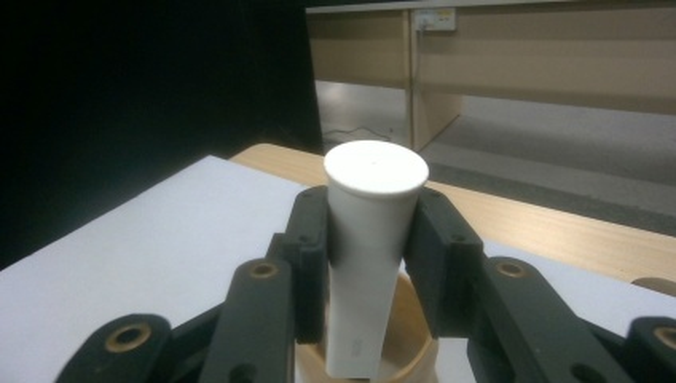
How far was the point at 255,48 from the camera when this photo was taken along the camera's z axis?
3.165 ft

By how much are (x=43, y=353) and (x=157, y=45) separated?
590mm

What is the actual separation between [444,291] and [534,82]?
1582 mm

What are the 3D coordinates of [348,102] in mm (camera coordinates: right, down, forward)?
(72, -590, 2317)

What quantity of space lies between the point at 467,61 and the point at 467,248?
5.340ft

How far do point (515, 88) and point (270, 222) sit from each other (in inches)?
55.62

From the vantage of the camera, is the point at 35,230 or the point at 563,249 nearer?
the point at 563,249

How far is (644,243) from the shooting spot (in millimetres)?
311

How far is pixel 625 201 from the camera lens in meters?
1.373

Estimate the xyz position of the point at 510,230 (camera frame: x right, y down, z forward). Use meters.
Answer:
(0.175, 0.039, 0.348)

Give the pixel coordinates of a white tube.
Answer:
[367, 264]

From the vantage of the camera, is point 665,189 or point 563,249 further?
point 665,189

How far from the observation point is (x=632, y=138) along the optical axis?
175.2 cm

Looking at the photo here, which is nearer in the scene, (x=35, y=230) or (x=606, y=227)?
(x=606, y=227)

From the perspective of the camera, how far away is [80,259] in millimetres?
366

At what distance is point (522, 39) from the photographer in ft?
4.366

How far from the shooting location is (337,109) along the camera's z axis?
2323 mm

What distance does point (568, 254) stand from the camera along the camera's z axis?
1.026 feet
